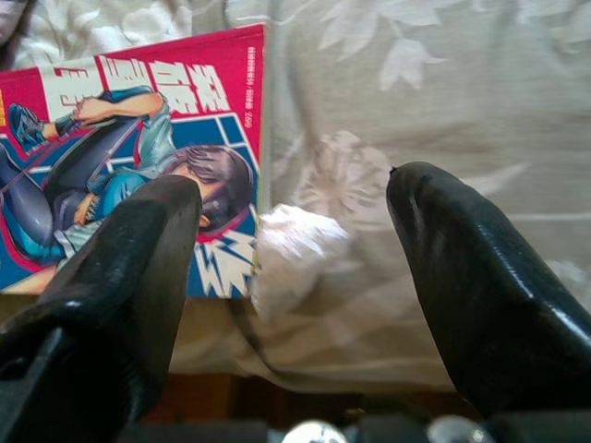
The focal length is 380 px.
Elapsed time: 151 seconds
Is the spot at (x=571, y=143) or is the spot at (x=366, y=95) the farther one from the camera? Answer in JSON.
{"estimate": "spot at (x=366, y=95)"}
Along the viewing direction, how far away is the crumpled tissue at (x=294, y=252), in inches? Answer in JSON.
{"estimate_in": 7.1}
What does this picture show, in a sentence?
A black two-fingered gripper is held above a floral cloth with a comic-style book or magazine and a crumpled white item on it.
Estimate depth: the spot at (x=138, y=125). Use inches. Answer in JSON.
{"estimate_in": 8.6}
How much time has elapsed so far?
151 seconds
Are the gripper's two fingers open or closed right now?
Open
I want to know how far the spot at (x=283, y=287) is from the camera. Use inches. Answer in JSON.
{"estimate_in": 7.2}
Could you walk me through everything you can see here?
Two black gripper fingers reach in over a pale, floral-patterned cloth. A colorful illustrated book or magazine lies on the left, with a crumpled white item beside it. Along the bottom, past the edge of the cloth, there is a darker, reddish-brown area.
